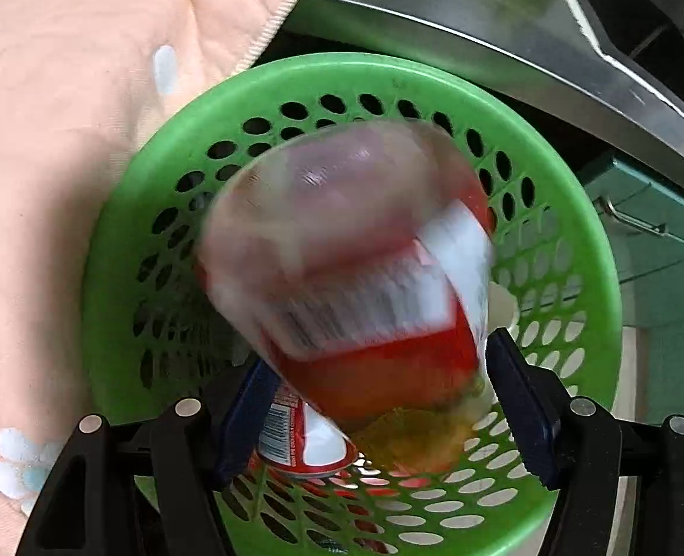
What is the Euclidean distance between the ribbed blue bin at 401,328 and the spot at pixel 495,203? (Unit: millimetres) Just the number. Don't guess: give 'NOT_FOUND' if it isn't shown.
NOT_FOUND
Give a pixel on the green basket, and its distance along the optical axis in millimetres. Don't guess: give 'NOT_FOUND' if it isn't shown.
591,237, 178 millimeters
